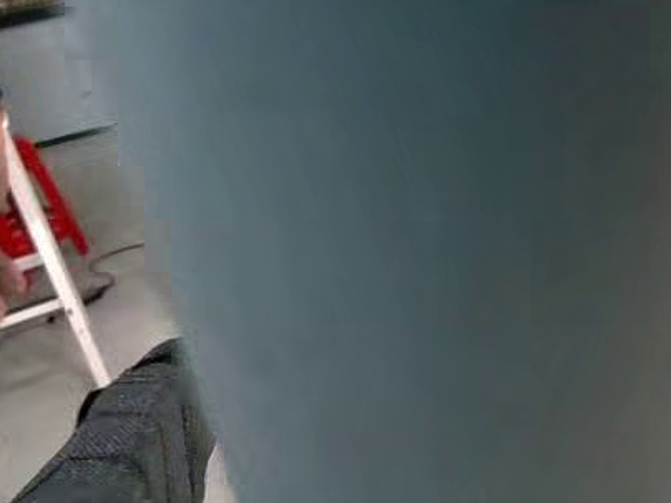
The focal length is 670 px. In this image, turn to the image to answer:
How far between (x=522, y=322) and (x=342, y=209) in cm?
1.4

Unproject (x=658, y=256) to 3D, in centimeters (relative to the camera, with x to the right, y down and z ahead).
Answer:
(2.1, 0.0, 4.3)

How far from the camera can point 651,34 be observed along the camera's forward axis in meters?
0.04

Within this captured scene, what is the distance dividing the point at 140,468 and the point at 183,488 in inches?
0.50

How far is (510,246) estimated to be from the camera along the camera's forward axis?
42 millimetres

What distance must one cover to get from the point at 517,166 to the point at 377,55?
0.01 m

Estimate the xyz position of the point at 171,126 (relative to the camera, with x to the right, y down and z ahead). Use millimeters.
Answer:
(-12, -9, 49)

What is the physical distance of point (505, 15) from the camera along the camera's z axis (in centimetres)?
3.8

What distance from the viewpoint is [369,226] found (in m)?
0.04

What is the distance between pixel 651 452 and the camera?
0.05 meters

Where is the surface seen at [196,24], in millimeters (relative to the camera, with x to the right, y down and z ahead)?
(-9, -14, 44)

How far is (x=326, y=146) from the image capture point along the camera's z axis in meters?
0.04

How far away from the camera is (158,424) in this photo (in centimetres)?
7.7

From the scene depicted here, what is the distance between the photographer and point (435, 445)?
0.05 m

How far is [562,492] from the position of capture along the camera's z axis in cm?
4.9

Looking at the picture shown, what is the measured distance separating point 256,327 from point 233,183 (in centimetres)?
1.2
